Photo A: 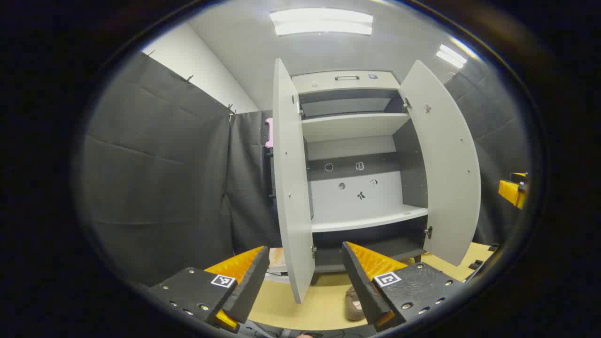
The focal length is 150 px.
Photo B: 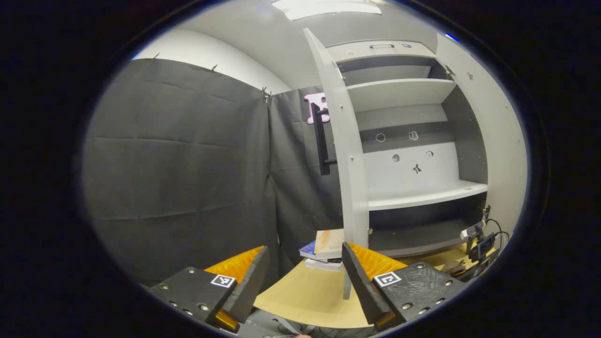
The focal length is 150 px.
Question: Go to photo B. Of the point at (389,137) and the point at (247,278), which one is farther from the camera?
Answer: The point at (389,137)

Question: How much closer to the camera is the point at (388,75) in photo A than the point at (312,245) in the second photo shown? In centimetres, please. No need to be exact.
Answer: 27 cm

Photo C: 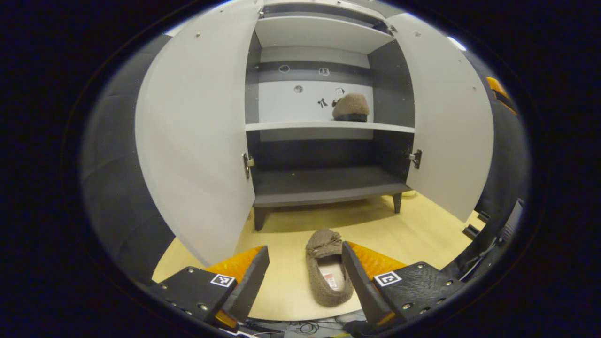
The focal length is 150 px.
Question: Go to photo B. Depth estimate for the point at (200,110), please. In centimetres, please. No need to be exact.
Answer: 77 cm

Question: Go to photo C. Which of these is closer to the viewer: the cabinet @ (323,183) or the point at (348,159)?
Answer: The cabinet @ (323,183)

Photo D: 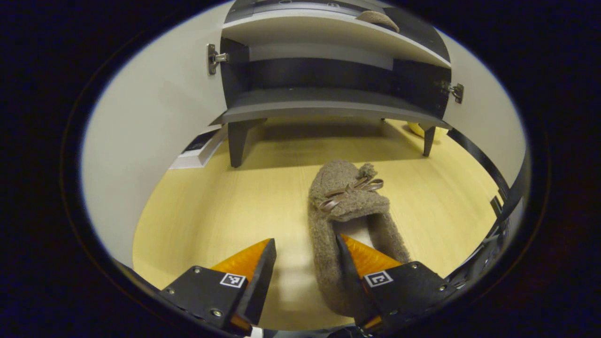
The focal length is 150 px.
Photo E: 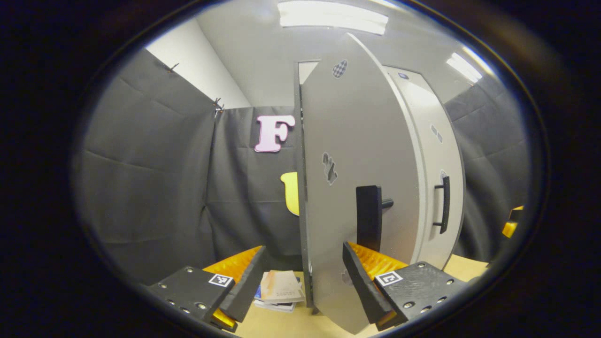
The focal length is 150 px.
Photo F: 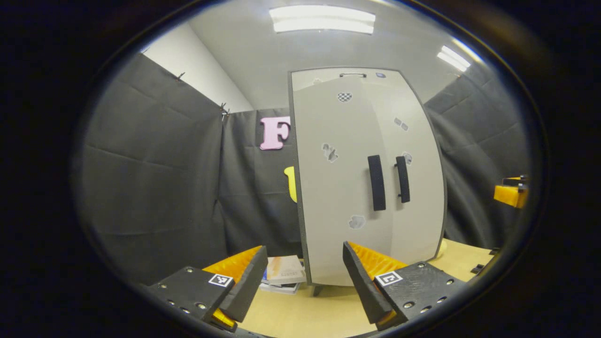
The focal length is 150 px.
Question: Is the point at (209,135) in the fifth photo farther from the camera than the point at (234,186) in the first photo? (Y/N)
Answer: N

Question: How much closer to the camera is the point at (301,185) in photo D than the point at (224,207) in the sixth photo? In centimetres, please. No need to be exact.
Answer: 80 cm

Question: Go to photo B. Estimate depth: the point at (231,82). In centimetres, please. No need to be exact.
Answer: 100 cm

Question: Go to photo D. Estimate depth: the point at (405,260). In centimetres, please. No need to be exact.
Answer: 11 cm

